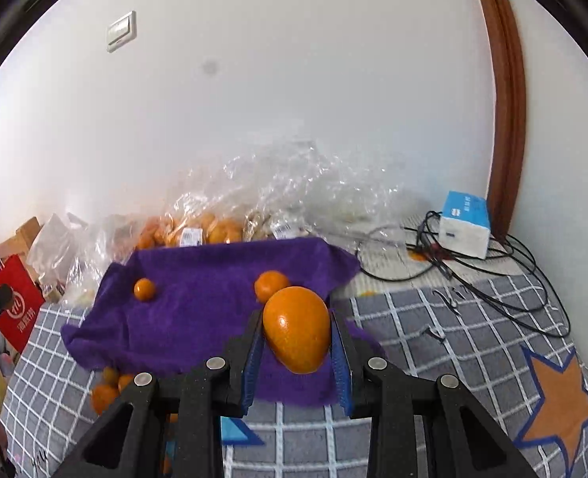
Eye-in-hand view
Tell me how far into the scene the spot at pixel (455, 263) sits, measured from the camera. around 308 millimetres
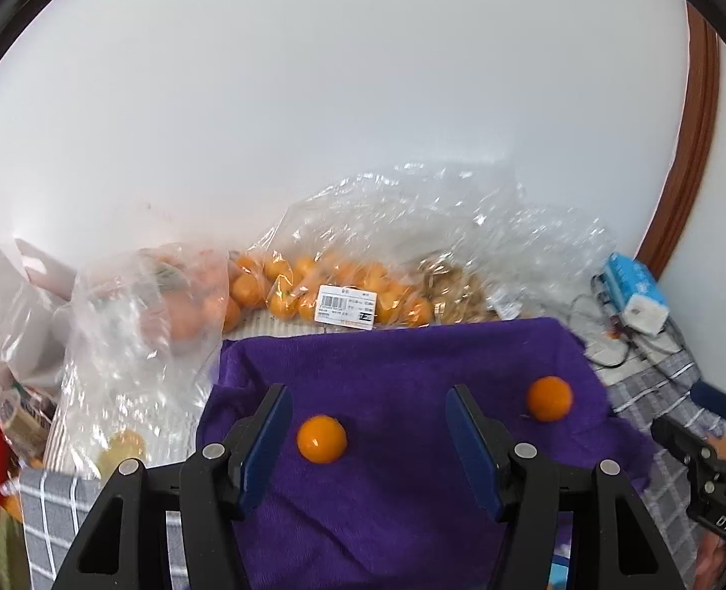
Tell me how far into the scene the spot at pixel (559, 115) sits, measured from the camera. around 296 millimetres
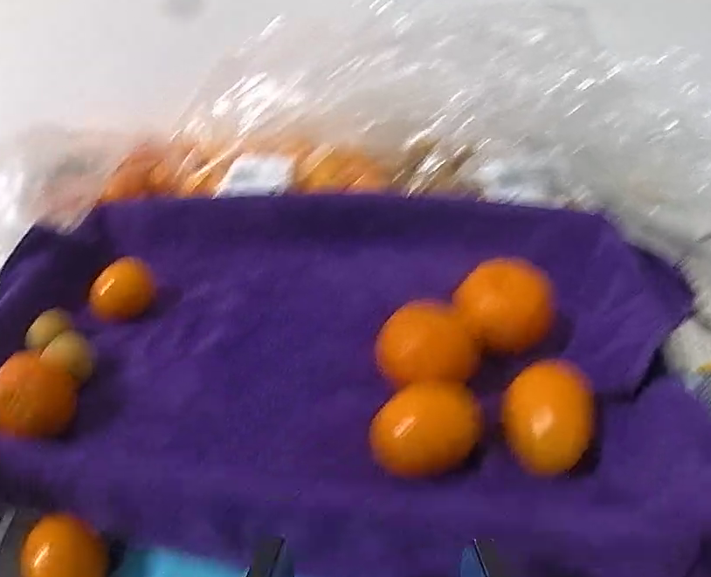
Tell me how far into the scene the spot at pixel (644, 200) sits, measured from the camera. around 322 millimetres
